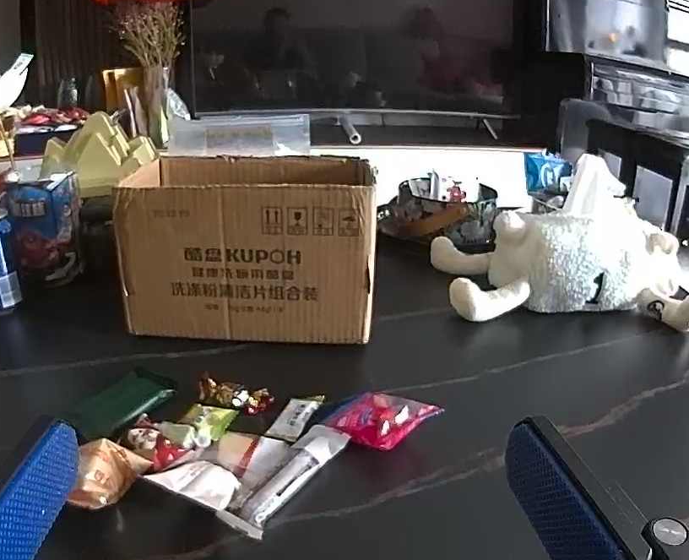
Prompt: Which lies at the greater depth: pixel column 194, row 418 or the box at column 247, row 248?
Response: box at column 247, row 248

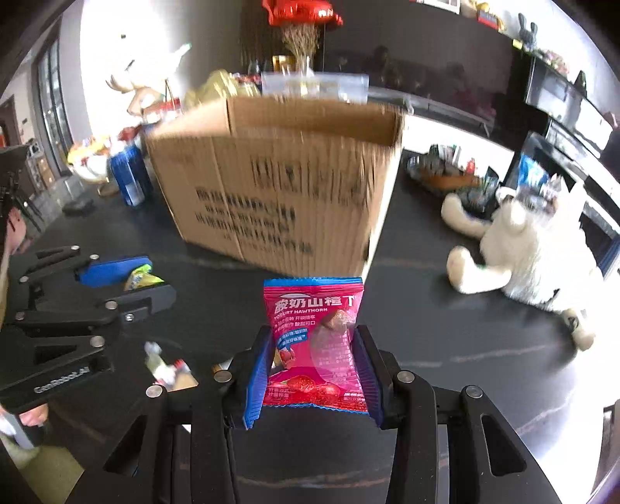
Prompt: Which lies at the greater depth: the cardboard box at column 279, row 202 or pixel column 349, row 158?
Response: cardboard box at column 279, row 202

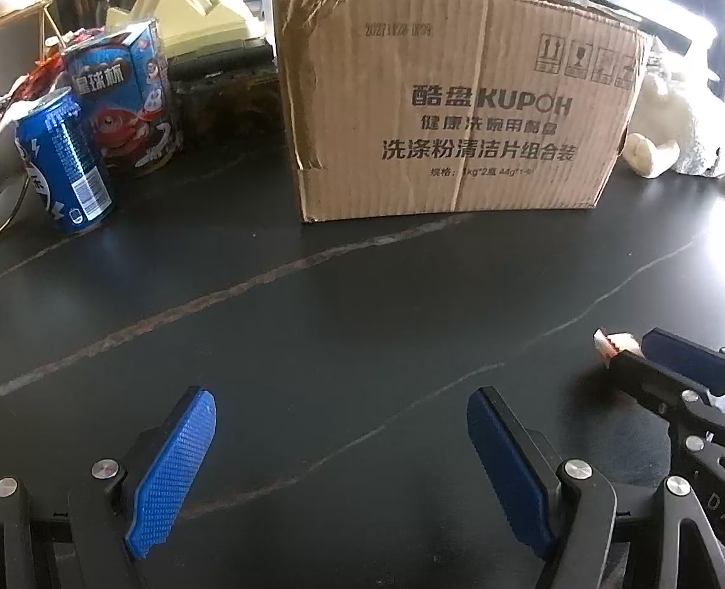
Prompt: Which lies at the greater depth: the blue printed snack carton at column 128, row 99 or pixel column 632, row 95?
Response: blue printed snack carton at column 128, row 99

